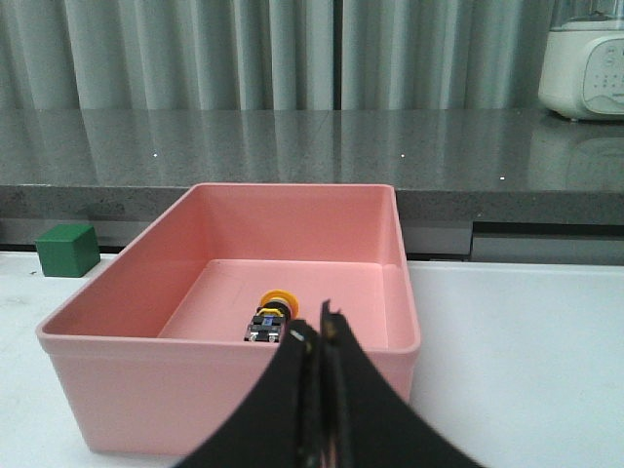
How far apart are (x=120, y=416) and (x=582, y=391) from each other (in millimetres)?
348

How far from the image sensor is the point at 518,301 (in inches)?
20.06

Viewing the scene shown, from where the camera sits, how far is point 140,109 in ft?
3.865

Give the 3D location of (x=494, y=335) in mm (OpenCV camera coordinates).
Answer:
(176, 107, 457)

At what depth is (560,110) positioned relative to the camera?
0.927 meters

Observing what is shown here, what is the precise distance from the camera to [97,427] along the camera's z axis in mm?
327

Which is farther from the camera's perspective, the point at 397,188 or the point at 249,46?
the point at 249,46

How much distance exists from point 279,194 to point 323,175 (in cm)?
8.6

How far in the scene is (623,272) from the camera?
0.560m

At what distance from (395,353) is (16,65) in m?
1.358

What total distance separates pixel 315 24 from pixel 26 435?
989 millimetres

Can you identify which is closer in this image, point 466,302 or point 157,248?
point 157,248

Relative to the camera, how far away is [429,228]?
0.595 meters

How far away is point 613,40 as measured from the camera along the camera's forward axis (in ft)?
2.698

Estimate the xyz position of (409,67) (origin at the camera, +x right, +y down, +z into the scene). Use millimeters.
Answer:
(235, -361, 1124)

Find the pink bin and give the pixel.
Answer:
(389,245)

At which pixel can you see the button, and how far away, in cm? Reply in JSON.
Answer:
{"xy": [271, 314], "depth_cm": 42.2}

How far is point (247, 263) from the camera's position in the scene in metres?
0.600

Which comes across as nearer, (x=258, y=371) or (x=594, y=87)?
(x=258, y=371)

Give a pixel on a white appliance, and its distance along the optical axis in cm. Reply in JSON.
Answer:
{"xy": [588, 58], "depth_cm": 84.1}
